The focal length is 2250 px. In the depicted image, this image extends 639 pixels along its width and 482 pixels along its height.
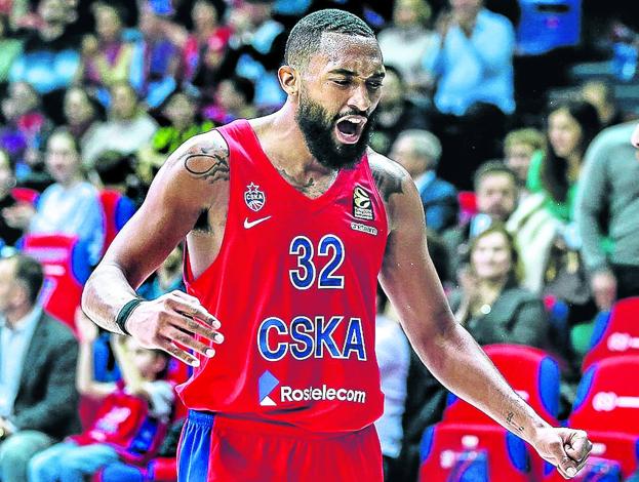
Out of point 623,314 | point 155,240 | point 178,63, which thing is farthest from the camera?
point 178,63

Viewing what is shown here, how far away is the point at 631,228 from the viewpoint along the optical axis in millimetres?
12352

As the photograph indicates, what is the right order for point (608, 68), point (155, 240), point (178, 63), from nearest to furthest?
1. point (155, 240)
2. point (608, 68)
3. point (178, 63)

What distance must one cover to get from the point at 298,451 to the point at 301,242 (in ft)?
2.03

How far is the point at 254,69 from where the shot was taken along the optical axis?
1708 cm

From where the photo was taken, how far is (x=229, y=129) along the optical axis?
677 centimetres

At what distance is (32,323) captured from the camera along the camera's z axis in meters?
15.5

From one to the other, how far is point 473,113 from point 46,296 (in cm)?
367

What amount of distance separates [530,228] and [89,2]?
7.69m

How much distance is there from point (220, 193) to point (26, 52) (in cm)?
1394

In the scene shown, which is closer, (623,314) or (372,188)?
(372,188)

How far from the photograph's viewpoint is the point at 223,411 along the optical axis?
633 centimetres

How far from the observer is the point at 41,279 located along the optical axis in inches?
619

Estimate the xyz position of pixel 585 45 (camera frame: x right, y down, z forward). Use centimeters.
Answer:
(172, -127, 1458)

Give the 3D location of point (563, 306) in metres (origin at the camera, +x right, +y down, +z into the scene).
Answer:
(1.37, 0.36, 12.60)

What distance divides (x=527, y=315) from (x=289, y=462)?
20.3ft

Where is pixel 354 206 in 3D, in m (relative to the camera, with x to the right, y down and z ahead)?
(0.10, -0.10, 6.71)

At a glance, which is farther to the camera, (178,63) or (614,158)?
(178,63)

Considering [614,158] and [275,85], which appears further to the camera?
[275,85]

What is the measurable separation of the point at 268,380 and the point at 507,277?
6.51 m

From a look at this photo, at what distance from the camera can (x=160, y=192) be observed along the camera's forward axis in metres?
6.39

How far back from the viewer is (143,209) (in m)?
6.45

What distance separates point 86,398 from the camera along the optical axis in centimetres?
1491
